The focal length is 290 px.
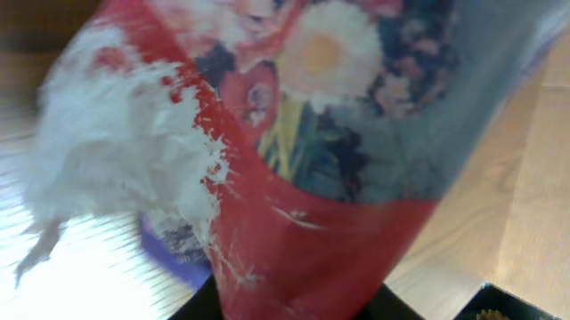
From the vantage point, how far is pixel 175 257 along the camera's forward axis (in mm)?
146

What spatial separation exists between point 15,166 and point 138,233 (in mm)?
56

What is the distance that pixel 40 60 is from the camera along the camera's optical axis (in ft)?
0.348

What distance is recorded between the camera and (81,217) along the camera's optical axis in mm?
125

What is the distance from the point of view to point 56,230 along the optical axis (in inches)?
4.77

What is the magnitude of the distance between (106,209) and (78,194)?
0.044 ft

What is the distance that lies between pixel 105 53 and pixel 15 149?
5.0 centimetres

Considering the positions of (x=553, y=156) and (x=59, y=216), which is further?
(x=553, y=156)

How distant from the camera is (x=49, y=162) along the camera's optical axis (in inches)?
4.38

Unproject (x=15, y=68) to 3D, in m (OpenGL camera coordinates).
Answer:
(-0.096, 0.032, -0.103)

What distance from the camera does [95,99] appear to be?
10.6 cm

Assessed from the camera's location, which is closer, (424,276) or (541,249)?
(424,276)

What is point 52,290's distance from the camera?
4.95 inches

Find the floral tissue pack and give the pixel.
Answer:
[303, 133]

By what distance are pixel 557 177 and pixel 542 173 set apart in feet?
0.059

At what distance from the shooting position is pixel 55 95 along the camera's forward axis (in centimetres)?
10.8

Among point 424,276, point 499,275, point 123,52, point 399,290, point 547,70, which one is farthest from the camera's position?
point 499,275

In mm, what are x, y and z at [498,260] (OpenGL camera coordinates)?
(415, -195, -549)
